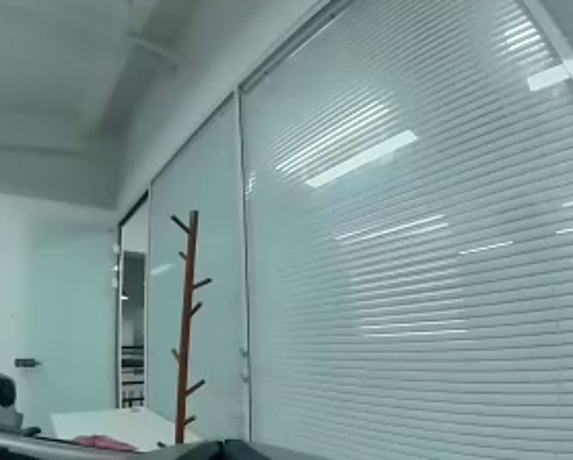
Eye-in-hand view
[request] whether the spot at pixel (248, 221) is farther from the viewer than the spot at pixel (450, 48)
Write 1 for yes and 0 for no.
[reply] 1
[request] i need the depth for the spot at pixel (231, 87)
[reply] I'd estimate 1.74 meters.
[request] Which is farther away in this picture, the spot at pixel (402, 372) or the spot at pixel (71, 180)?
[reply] The farther one is the spot at pixel (71, 180).
